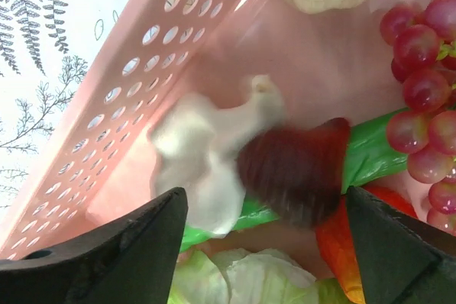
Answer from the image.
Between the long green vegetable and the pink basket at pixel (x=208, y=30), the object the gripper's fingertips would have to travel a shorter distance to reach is the long green vegetable.
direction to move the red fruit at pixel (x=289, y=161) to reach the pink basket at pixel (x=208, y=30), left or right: left
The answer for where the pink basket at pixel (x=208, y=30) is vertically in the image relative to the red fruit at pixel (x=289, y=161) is up.
